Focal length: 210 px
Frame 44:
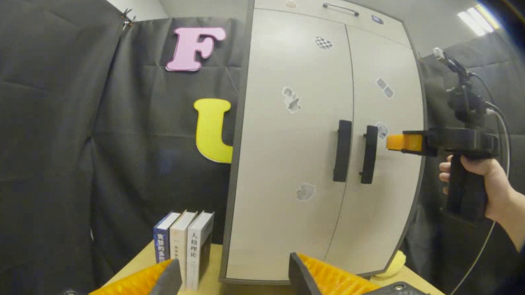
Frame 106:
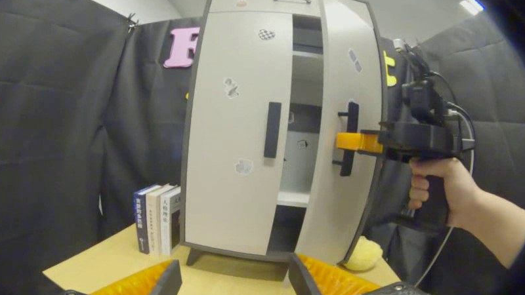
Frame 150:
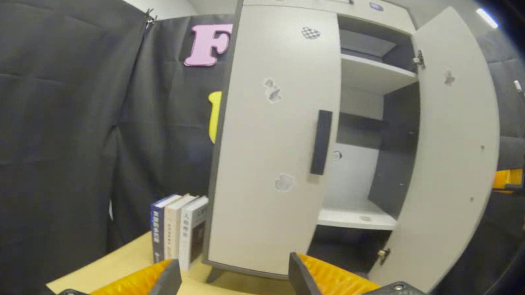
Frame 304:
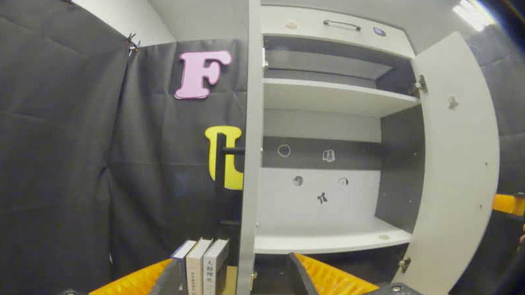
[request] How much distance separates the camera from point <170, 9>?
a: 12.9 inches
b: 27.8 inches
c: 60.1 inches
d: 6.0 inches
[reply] c: 60.1 inches
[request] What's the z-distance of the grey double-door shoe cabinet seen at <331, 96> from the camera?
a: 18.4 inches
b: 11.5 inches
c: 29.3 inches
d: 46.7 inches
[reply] a: 18.4 inches
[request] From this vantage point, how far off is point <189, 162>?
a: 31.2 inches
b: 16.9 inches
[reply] a: 31.2 inches
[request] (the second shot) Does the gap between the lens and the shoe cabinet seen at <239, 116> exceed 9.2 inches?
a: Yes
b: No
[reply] a: Yes
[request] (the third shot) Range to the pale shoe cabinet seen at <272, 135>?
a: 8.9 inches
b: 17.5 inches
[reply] b: 17.5 inches
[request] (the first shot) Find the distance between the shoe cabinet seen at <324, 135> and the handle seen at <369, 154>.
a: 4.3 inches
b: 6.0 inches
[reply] a: 4.3 inches
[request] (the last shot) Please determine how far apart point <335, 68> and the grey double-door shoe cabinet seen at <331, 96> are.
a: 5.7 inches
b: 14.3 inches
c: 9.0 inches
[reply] c: 9.0 inches
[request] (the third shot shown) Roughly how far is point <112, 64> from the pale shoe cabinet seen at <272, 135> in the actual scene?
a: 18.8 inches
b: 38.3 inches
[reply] b: 38.3 inches
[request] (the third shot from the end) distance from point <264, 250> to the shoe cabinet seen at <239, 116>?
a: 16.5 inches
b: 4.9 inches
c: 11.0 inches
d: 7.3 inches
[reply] a: 16.5 inches
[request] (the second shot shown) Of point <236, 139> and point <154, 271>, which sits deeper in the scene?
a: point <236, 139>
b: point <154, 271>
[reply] a: point <236, 139>
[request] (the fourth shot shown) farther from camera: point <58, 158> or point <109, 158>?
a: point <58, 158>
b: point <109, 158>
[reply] b: point <109, 158>
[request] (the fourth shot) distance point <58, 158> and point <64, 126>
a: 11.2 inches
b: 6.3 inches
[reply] b: 6.3 inches
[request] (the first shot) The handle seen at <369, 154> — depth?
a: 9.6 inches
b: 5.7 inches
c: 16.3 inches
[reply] c: 16.3 inches
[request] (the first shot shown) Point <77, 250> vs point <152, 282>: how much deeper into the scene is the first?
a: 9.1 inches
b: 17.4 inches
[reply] b: 17.4 inches
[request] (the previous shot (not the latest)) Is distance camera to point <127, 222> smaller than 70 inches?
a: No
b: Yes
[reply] b: Yes
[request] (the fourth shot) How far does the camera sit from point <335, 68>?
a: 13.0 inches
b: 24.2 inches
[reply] b: 24.2 inches
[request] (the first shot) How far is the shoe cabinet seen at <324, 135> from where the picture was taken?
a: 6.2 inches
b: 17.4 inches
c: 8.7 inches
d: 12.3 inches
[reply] b: 17.4 inches
